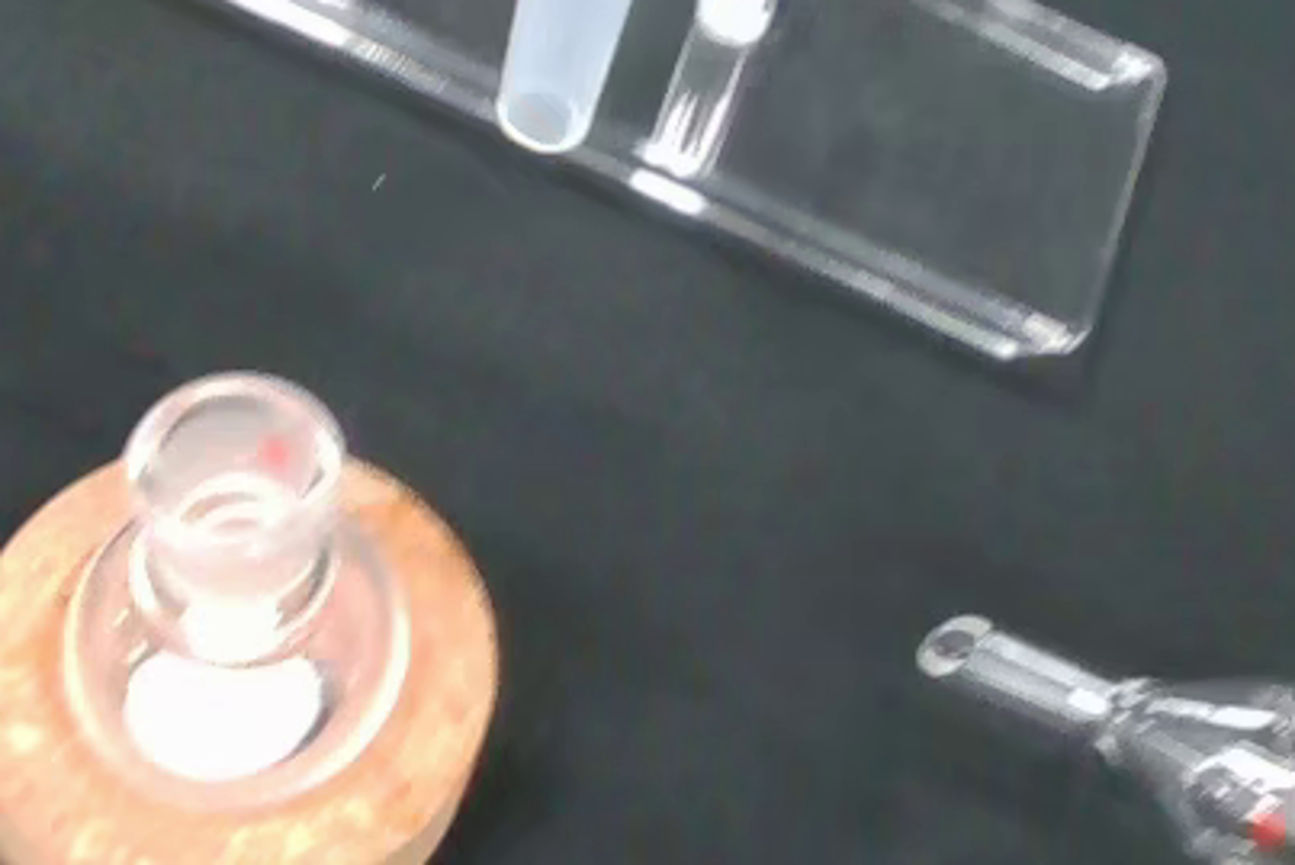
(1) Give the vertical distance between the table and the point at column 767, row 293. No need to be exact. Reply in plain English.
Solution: Measured up from the table, the point at column 767, row 293 is at 0 mm.
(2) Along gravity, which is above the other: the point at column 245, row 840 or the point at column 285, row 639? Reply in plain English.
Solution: The one that's higher is the point at column 285, row 639.
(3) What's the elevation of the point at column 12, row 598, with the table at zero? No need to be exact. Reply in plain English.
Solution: The point at column 12, row 598 is 30 mm above the table.
